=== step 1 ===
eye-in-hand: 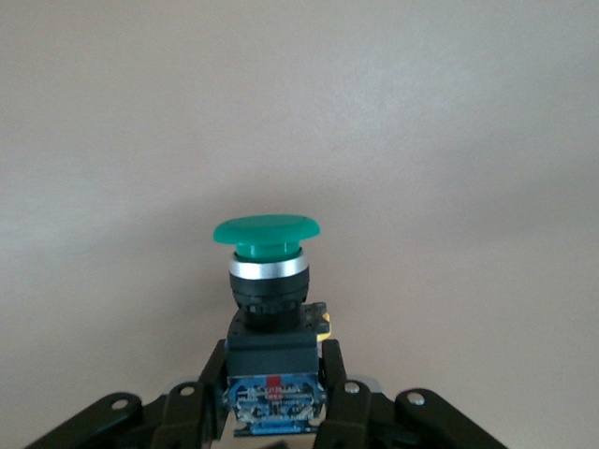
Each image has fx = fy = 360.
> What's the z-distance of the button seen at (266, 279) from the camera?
122 millimetres
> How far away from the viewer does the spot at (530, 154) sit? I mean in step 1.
297 millimetres
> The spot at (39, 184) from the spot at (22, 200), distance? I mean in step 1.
23 millimetres
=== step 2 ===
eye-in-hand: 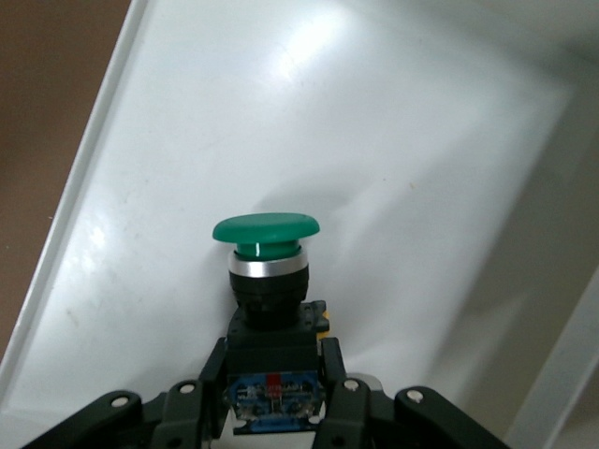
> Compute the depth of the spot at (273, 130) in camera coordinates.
157 millimetres
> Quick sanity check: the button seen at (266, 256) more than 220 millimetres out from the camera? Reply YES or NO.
NO
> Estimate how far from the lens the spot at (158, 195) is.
159 millimetres
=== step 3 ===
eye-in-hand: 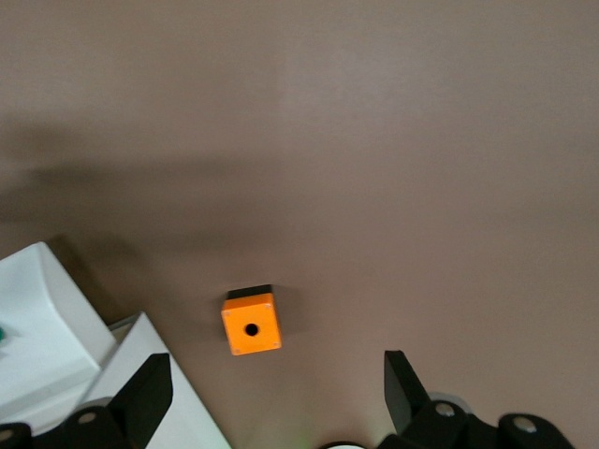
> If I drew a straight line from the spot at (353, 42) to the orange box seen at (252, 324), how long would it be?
425 millimetres
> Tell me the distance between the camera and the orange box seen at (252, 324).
542 millimetres
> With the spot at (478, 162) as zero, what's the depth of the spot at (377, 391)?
113 millimetres
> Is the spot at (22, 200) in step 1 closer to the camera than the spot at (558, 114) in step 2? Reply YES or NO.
NO
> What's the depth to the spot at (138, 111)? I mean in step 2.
153 millimetres
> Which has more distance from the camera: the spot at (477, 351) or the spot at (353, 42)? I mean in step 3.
the spot at (477, 351)
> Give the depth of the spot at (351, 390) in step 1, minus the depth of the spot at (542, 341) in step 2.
-64 millimetres
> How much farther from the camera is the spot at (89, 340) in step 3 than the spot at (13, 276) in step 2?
304 millimetres
